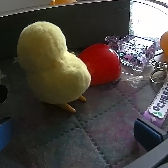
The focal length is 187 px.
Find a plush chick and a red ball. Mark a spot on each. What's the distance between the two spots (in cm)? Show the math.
Plush chick: pixel (53, 64), depth: about 15.5 cm
Red ball: pixel (103, 64), depth: about 20.2 cm
Gap across the image: about 4.9 cm
Depth gap = 20.2 - 15.5 = 4.7 cm
Total distance = sqrt(gap across the image^2 + depth gap^2) = sqrt(4.9^2 + 4.7^2) = 6.8 cm
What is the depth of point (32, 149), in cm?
16.0
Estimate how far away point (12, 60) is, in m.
0.270
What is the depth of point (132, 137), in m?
0.157
